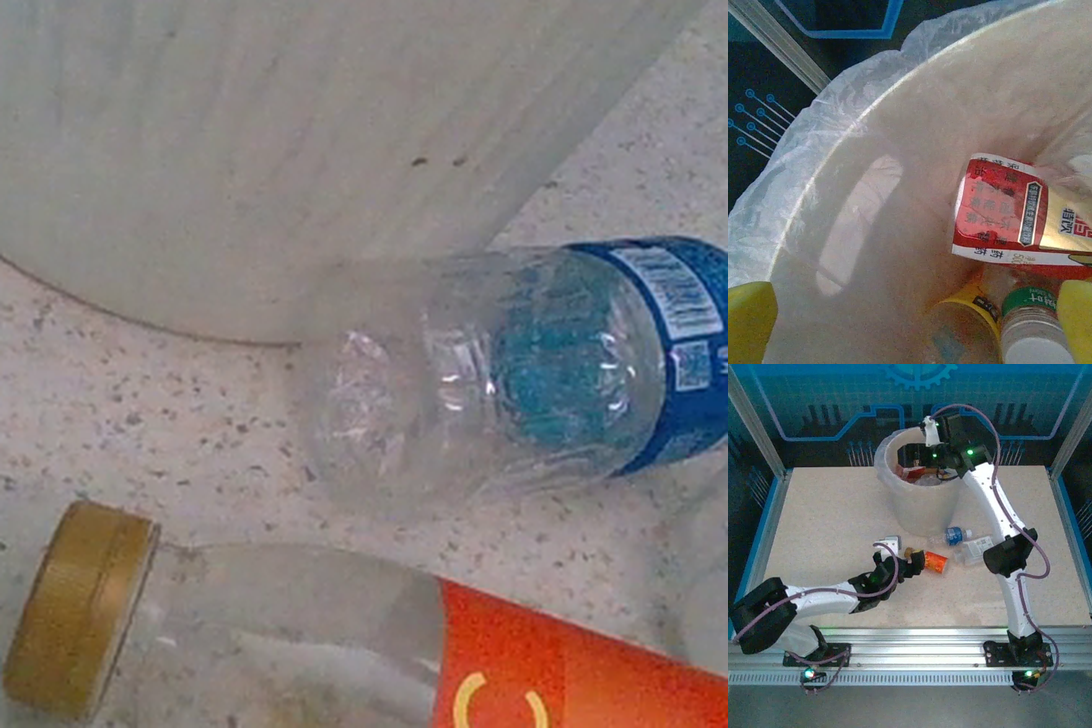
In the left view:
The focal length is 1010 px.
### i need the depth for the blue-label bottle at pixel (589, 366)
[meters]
0.251 m

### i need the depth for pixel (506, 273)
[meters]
0.261 m

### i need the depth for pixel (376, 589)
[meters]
0.194 m

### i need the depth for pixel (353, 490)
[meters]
0.255 m

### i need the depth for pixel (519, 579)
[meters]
0.274 m

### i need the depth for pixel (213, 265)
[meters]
0.246 m

